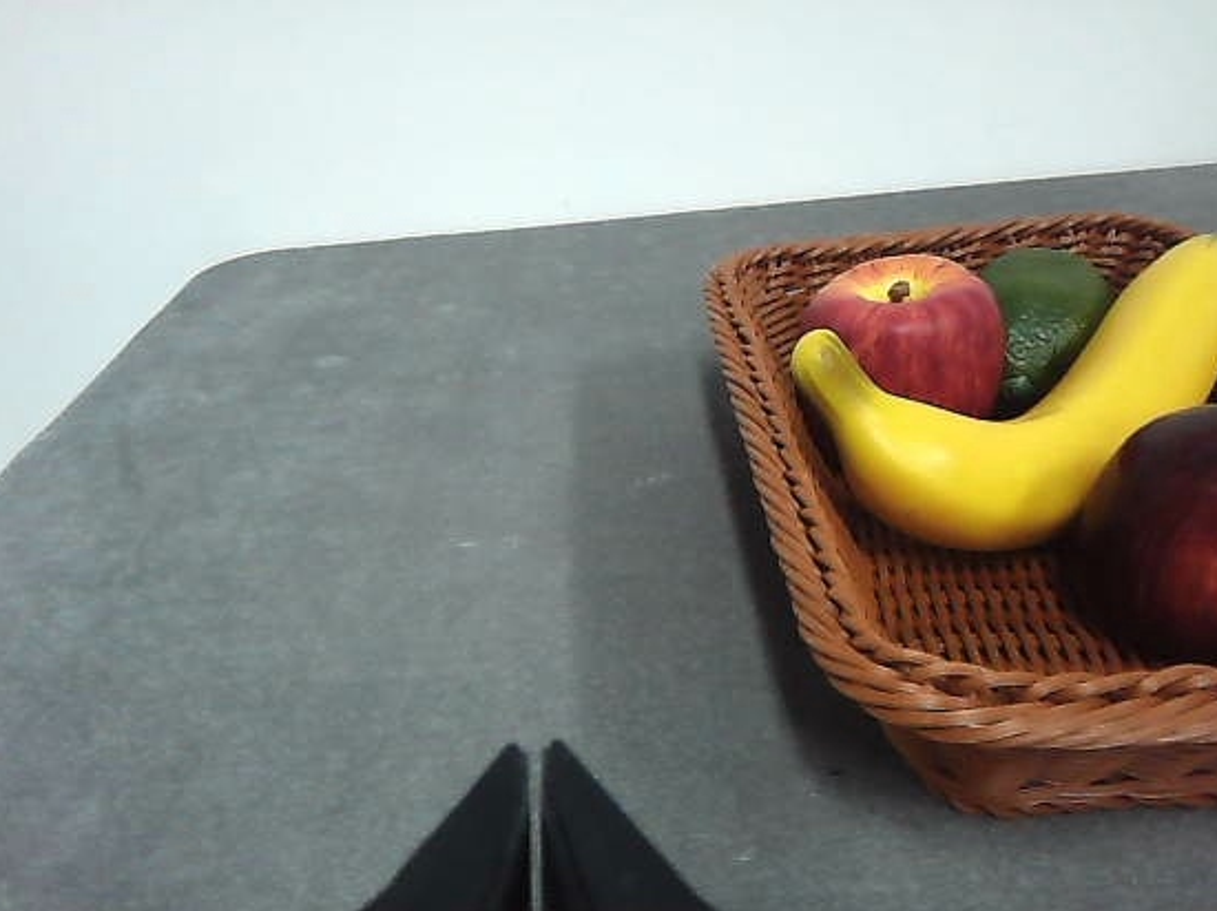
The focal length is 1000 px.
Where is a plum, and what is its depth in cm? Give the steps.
Position in the image: (1167, 533)
Opposite edges: (1153, 423), (1153, 657)
Size in the image = 657 - 423 = 234 px
True size ≈ 6.3 cm
Depth = focal length * true size / size in the image = 1000 * 6.3 / 234 = 26.9 cm
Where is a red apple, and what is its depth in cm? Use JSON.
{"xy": [912, 330], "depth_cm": 32.4}
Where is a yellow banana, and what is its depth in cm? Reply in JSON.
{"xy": [1007, 443], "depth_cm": 29.9}
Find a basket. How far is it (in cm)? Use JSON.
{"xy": [875, 642], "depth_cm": 21.5}
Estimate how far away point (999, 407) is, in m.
0.358
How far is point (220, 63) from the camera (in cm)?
65.2
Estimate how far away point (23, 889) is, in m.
0.263
